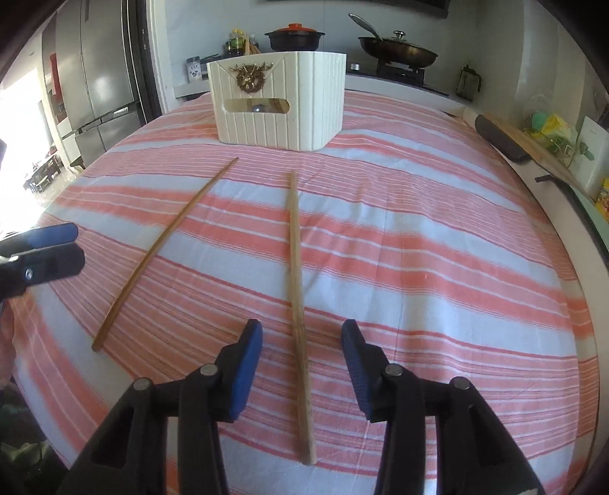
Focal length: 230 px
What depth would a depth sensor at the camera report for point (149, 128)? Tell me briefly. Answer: That's 0.397 m.
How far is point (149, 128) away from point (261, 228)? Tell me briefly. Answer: It's about 0.490 m.
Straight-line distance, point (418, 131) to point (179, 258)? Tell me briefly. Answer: Straight line: 0.411 m.
